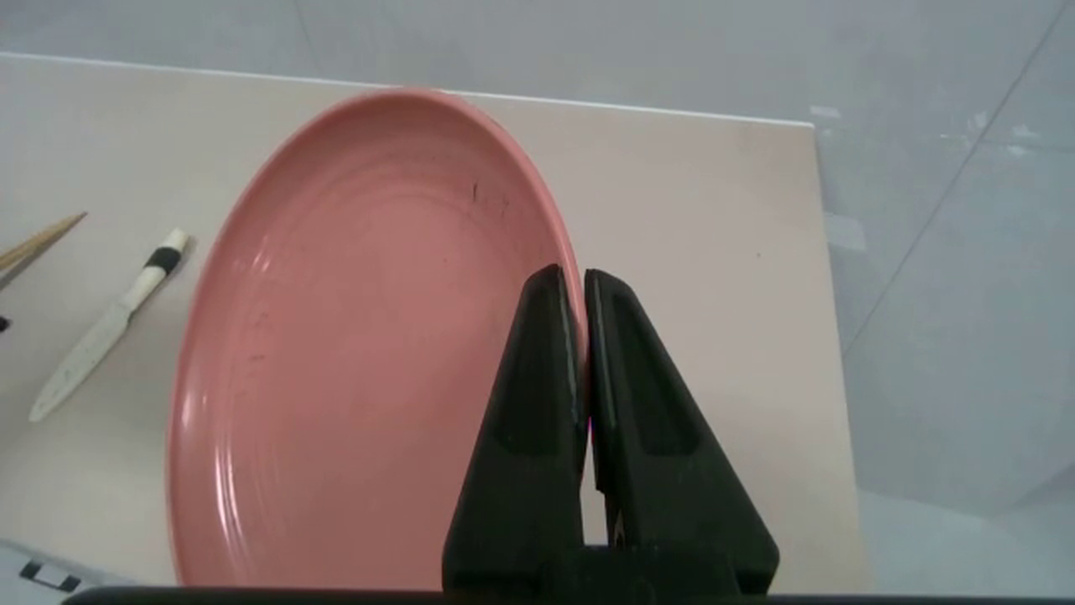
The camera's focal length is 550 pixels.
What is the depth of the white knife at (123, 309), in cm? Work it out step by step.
Real size ≈ 20.0 cm
Endpoints: (31, 421), (186, 235)
Apparent size = √((186 - 31)² + (421 - 235)²) = 242 px
Depth = focal length × real size / apparent size = 550 × 20.0 / 242 = 45.5 cm
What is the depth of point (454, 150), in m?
0.15
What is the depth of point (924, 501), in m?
1.04
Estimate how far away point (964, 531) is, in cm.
101.5
